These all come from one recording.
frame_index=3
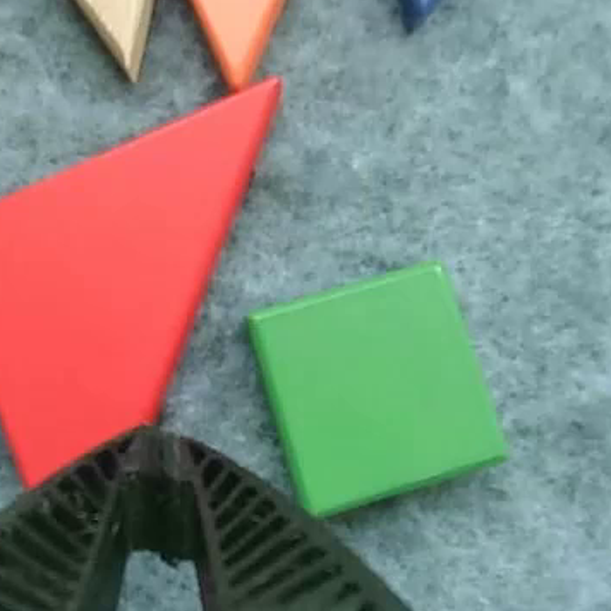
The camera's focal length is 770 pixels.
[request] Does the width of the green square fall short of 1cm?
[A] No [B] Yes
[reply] [A]
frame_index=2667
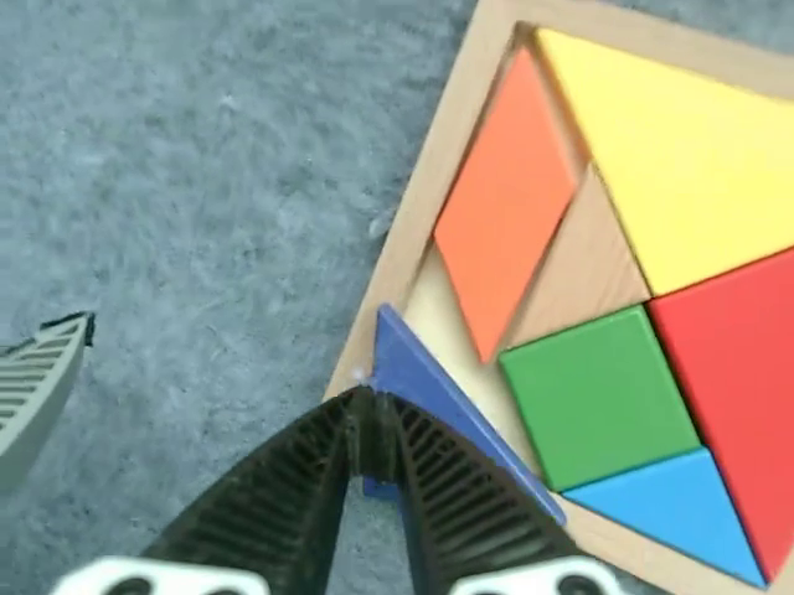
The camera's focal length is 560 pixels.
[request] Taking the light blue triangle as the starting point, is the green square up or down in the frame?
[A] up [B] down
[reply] [A]
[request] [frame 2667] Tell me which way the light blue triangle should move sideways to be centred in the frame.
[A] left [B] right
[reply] [A]
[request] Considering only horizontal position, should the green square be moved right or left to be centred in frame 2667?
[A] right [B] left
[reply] [B]
